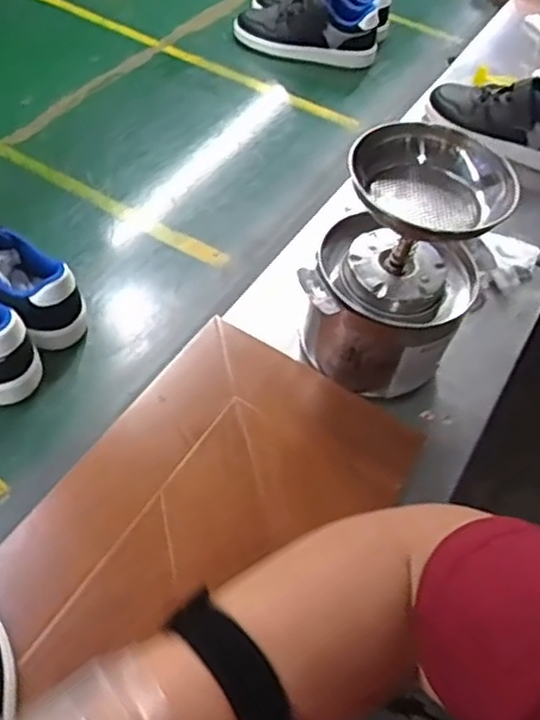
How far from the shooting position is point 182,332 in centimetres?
74.0

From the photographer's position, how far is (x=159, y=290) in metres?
0.751

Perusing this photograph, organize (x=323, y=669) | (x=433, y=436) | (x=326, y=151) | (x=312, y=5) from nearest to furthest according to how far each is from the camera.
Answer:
(x=323, y=669), (x=433, y=436), (x=326, y=151), (x=312, y=5)

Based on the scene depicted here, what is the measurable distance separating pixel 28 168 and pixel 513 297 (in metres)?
0.607

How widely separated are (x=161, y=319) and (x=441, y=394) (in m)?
0.295

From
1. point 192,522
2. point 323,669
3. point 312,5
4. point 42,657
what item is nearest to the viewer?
point 323,669

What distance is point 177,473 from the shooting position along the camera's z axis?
0.574 m

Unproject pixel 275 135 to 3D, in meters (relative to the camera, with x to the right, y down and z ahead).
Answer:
(0.007, -0.323, 0.984)

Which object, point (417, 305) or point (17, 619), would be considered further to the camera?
point (417, 305)

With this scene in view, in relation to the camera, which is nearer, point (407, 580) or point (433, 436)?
point (407, 580)

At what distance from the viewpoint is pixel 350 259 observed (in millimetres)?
621

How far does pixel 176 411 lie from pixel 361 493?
175mm

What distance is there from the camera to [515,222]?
0.868 m

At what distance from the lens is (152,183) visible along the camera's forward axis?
2.868ft

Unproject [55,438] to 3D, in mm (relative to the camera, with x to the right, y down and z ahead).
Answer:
(-206, 76, 659)

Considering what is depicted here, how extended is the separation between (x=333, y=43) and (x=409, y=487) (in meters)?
0.787

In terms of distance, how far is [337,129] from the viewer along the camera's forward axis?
3.306ft

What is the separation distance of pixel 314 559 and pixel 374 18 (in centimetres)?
104.1

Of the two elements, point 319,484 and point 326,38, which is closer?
point 319,484

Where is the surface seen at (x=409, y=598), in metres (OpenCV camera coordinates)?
(0.057, 0.099, 0.298)

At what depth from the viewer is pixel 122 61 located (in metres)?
1.036

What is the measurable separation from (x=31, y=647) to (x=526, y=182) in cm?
81.3

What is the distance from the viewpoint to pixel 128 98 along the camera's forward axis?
988 millimetres
